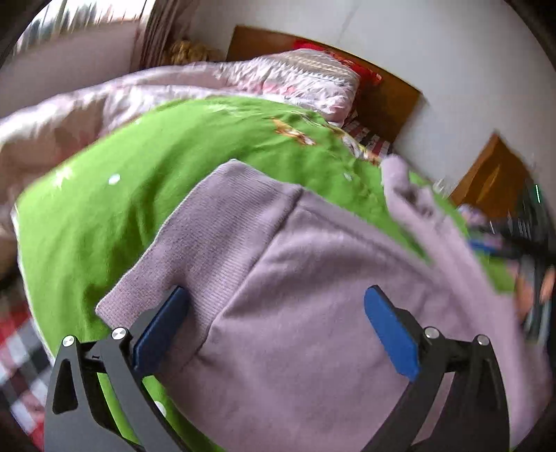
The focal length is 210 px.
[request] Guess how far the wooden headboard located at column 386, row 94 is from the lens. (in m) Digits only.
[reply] 1.060
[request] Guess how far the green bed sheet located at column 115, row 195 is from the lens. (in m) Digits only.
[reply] 0.115
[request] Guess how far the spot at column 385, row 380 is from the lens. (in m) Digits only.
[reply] 0.091
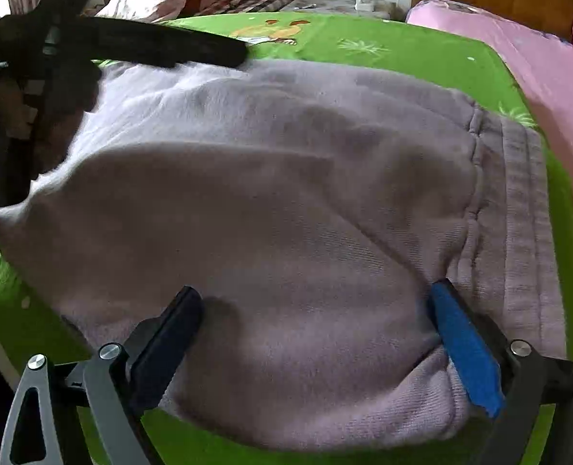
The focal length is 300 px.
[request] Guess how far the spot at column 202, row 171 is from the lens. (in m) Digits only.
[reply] 0.145
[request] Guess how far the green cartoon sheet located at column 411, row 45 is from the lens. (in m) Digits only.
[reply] 0.296
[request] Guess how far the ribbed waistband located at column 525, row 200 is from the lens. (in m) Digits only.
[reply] 0.118
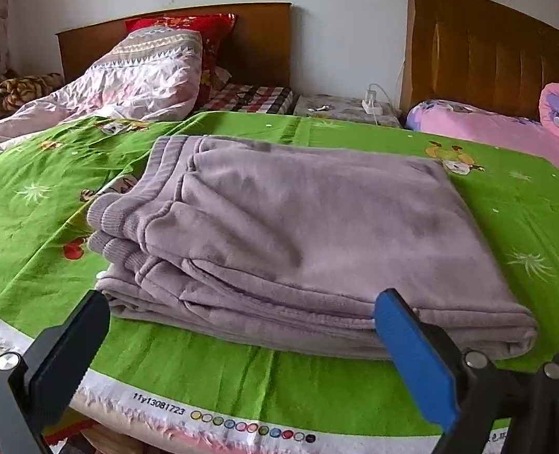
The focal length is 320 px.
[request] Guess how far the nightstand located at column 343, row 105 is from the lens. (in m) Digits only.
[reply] 1.454
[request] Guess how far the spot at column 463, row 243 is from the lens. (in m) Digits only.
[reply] 0.230
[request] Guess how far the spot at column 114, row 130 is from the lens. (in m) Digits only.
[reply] 0.516
